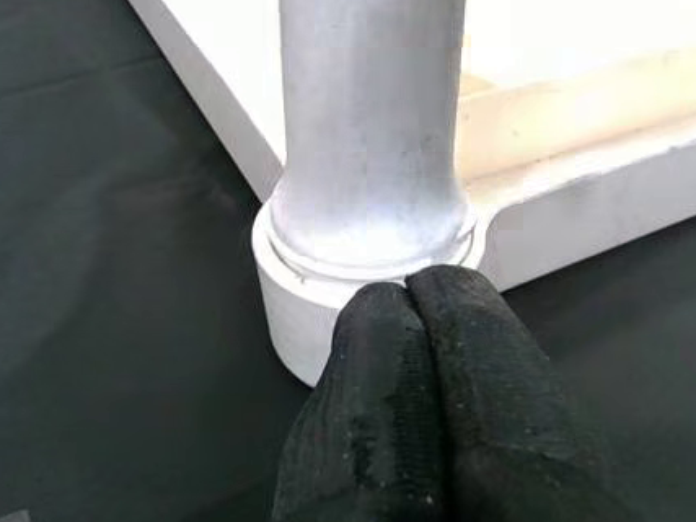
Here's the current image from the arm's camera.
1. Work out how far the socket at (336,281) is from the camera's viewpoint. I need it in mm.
134 mm
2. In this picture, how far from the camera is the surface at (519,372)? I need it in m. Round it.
0.07 m
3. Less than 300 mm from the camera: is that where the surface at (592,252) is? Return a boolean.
true
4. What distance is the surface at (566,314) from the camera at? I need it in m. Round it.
0.19 m
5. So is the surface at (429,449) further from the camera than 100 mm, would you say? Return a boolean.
false
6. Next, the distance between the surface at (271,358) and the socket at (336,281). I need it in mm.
50 mm
